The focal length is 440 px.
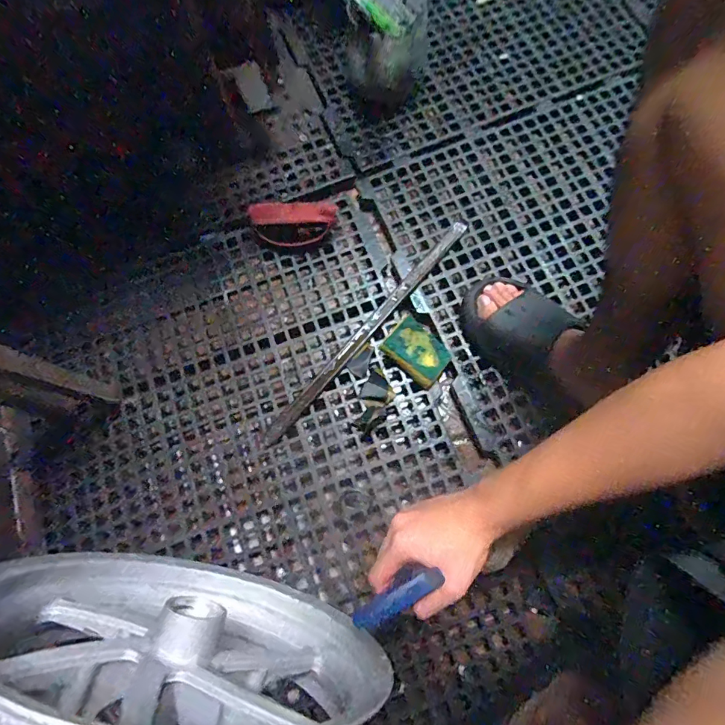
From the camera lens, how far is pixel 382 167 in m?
0.78

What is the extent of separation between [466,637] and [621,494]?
368 millimetres

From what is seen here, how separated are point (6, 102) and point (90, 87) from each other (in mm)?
106

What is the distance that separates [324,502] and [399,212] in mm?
497

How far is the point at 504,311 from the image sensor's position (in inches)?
24.86

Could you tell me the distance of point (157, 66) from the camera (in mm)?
661

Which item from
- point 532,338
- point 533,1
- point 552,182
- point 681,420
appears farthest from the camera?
point 533,1

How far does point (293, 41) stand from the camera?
2.724 feet

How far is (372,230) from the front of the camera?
755 millimetres

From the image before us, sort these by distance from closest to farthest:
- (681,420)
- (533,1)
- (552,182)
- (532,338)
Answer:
(681,420), (532,338), (552,182), (533,1)

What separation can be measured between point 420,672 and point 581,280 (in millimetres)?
617

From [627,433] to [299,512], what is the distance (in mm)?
453

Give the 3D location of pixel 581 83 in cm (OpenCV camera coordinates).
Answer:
(40.6, -51.7, 80.8)

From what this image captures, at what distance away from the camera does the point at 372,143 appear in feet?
2.60

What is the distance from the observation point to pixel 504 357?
0.66 meters

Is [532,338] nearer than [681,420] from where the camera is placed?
No

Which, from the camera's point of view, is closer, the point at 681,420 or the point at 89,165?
the point at 681,420

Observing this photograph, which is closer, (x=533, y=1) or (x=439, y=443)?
(x=439, y=443)

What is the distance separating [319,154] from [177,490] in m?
0.62

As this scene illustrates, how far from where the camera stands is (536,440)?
2.112 ft

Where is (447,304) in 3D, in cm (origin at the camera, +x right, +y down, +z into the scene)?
(14.0, -9.5, 71.5)

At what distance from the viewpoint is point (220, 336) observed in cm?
71.2

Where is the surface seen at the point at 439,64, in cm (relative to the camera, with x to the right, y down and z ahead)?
(14.7, -57.0, 83.4)
